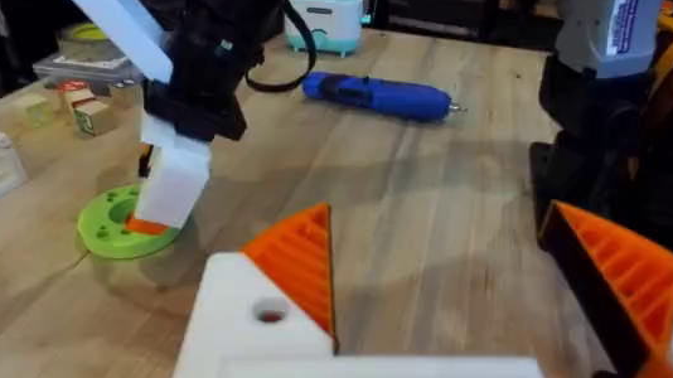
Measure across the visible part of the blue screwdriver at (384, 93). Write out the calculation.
Actual size: about 4.0 cm
Opposite edges: (380, 112), (387, 81)
Apparent size = sqrt((387 - 380)^2 + (112 - 81)^2) = 32 px
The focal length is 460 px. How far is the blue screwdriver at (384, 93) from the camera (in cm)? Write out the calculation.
Depth = focal length * actual size / apparent size = 460 * 4.0 / 32 = 57.5 cm
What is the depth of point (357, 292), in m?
0.373
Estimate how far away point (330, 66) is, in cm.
77.0
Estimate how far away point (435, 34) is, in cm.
174.9
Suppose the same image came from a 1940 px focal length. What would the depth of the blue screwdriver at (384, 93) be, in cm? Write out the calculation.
Depth = focal length * actual size / apparent size = 1940 * 4.0 / 32 = 242.5 cm
